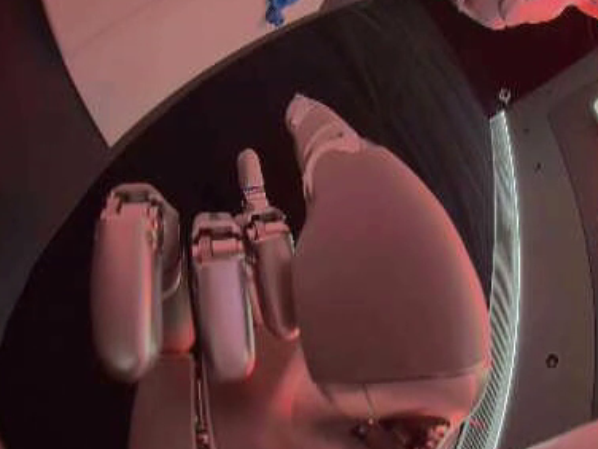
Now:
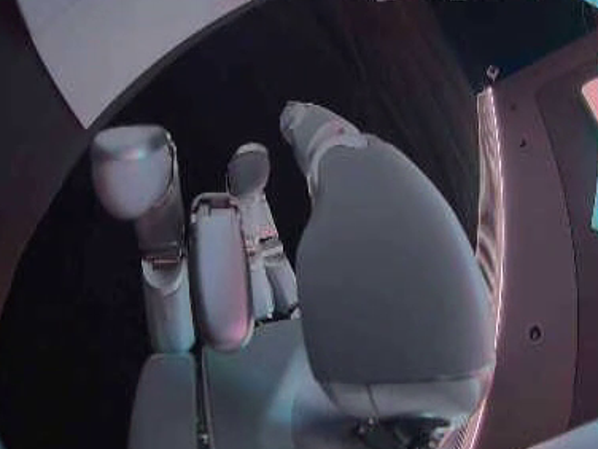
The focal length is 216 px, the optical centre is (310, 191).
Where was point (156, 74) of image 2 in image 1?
[178, 100]
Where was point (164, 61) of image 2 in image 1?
[186, 89]
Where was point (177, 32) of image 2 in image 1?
[198, 63]
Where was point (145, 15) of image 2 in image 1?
[170, 46]
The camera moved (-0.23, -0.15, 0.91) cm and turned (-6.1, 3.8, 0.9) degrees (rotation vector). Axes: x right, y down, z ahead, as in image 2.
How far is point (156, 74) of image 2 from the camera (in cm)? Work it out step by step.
Match in image 1: (178, 100)
Lens distortion: too large to triangulate
Estimated depth ≈ 19.2 cm
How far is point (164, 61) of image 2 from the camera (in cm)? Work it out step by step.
Match in image 1: (186, 89)
Lens distortion: too large to triangulate
Estimated depth ≈ 19.1 cm
